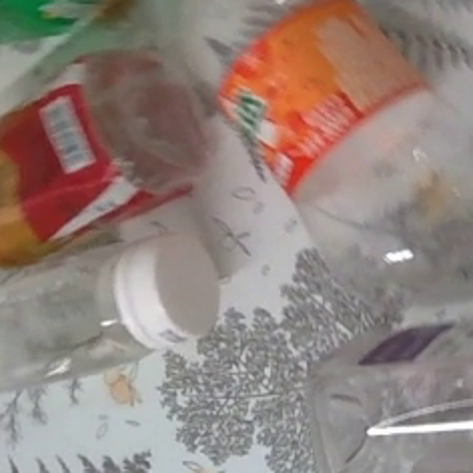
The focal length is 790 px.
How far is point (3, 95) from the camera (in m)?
0.369
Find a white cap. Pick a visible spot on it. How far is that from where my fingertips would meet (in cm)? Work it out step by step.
Where the fingertips would meet: pixel (287, 418), depth ≈ 9.4 cm
White cap: pixel (163, 277), depth ≈ 27.1 cm
Ahead = object depth - fingertip depth = 27.1 - 9.4 = 17.7 cm
Right of the fingertips ≈ -4.1 cm
Down from the fingertips ≈ 1.6 cm
Distance = sqrt(ahead^2 + right^2 + down^2) = sqrt(17.7^2 + (-4.1)^2 + 1.6^2) = 18.2 cm
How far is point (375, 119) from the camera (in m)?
0.229
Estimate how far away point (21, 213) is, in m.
0.290
